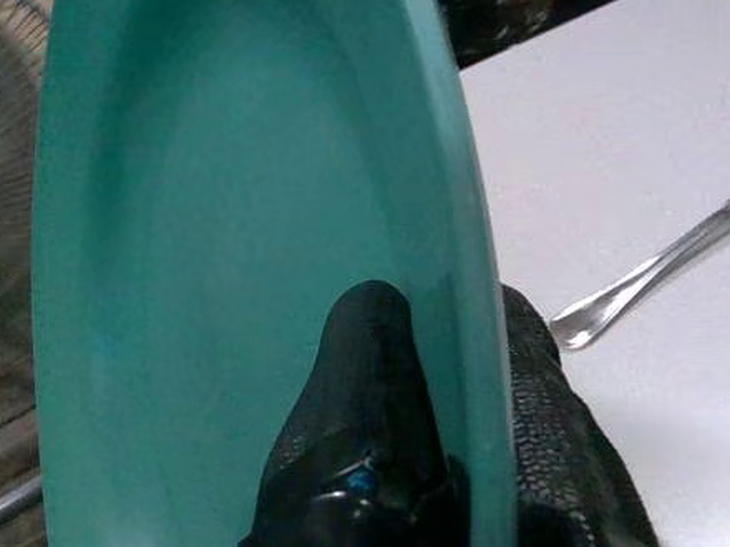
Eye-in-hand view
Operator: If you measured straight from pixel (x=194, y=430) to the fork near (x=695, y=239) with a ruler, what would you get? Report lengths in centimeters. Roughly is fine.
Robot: 28 cm
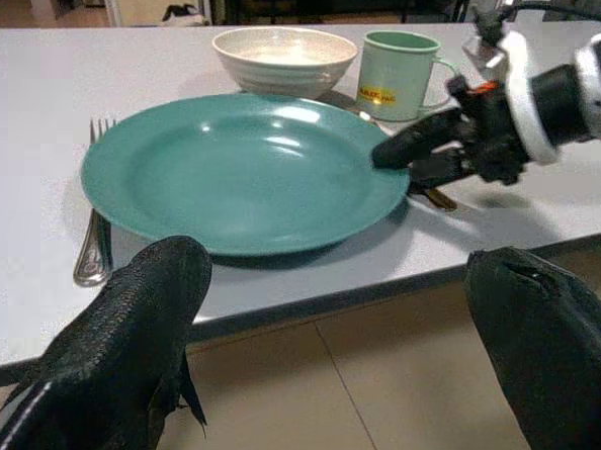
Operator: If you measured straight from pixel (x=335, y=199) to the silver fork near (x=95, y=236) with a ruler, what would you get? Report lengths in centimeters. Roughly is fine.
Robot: 17 cm
